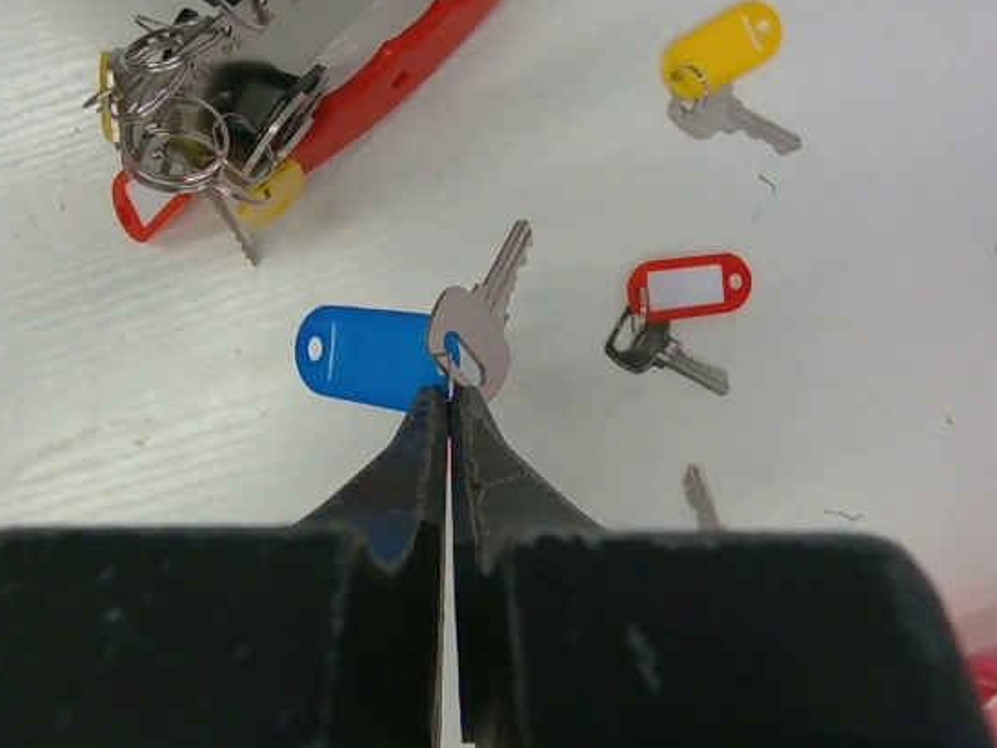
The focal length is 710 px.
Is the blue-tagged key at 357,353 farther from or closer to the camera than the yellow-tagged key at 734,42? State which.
closer
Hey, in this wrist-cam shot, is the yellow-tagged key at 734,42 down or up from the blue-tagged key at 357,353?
up
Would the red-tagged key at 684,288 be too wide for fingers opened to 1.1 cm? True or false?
true
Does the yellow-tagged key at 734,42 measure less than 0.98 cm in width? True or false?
false
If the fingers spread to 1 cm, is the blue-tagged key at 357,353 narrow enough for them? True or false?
false
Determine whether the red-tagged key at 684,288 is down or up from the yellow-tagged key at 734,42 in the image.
down
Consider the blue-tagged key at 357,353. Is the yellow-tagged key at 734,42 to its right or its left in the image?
right
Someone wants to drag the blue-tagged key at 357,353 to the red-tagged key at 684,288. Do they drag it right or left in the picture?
right
